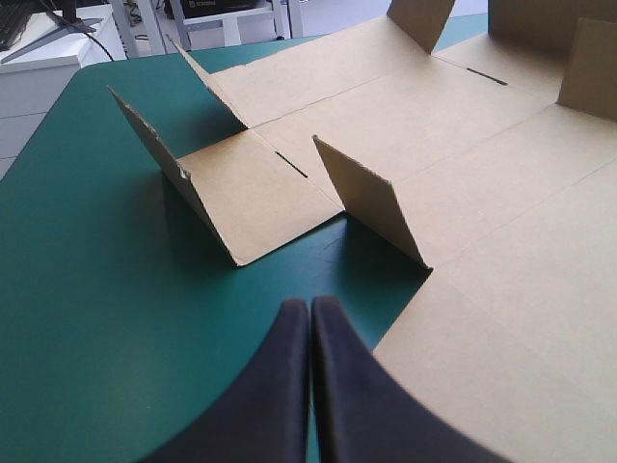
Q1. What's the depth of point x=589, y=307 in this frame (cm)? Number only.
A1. 31.5

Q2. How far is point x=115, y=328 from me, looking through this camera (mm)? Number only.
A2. 336

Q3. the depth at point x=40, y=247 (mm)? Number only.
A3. 407

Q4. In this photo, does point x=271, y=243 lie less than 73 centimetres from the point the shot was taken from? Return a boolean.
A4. true

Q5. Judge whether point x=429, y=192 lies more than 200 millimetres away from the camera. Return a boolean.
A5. true

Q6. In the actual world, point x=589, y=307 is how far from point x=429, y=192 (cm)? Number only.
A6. 15.0

